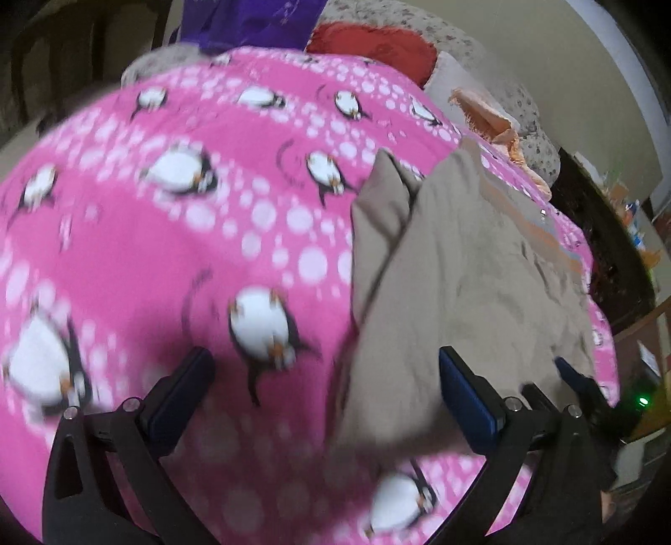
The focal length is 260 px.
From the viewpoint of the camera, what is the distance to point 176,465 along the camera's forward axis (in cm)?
7.4

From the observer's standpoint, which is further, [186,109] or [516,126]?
[516,126]

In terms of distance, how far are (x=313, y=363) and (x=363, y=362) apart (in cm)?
2.9

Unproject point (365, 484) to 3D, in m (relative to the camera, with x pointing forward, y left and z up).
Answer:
(0.099, -0.022, -0.108)

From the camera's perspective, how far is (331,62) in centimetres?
26.9

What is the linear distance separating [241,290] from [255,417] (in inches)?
2.45

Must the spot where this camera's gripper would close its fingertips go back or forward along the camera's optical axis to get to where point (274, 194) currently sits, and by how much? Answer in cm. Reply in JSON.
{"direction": "forward", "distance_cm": 3.5}

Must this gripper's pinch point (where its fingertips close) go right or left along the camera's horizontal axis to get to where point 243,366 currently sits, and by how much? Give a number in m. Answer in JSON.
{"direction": "left", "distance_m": 0.036}

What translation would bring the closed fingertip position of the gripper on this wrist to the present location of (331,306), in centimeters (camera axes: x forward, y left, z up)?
(1.4, -0.5, 1.7)

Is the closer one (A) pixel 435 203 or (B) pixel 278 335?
(B) pixel 278 335

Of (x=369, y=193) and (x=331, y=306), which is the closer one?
(x=331, y=306)

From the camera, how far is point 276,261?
0.465 ft

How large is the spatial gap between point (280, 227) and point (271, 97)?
165 millimetres

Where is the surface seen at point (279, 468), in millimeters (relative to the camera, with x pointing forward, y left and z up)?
(92, 20, -89)

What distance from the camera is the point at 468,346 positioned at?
0.146 meters

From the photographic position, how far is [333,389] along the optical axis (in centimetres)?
12.3

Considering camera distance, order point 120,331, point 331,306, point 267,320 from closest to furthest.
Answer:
1. point 120,331
2. point 267,320
3. point 331,306

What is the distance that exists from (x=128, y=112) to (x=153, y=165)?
9.1 centimetres

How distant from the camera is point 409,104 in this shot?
10.75 inches

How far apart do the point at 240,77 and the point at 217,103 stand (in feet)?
0.244

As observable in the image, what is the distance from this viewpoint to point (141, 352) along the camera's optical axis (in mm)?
89

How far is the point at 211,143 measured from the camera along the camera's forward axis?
0.161 metres

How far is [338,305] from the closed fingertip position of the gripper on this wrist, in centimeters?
2.5

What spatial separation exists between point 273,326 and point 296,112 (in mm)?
206

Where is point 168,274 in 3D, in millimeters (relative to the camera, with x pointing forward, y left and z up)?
(110, 75, 0)

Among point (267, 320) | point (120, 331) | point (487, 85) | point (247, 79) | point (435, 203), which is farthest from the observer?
point (487, 85)

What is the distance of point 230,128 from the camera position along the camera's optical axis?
17.6 cm
